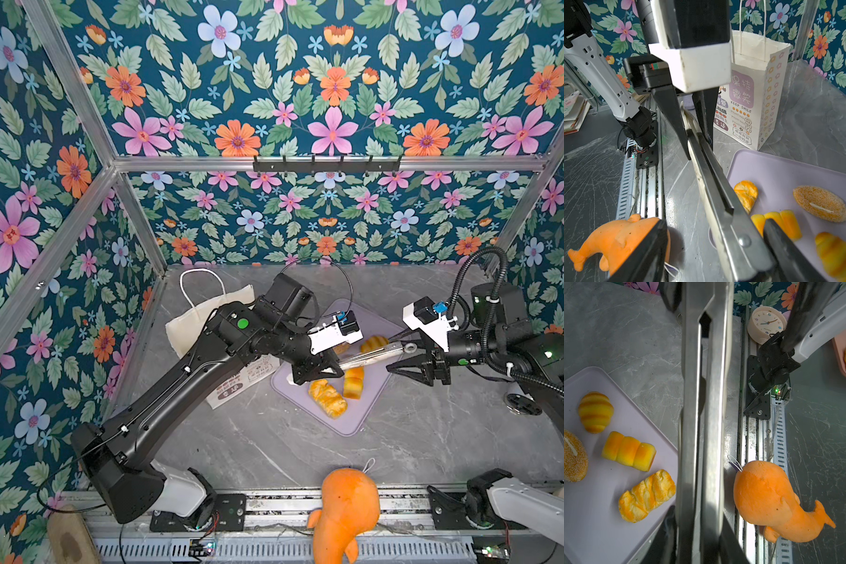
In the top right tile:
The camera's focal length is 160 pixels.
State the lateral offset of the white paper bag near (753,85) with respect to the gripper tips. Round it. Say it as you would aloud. nine centimetres to the right
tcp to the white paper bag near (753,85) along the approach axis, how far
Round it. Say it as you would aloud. twenty-eight centimetres
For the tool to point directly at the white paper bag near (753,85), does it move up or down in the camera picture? up
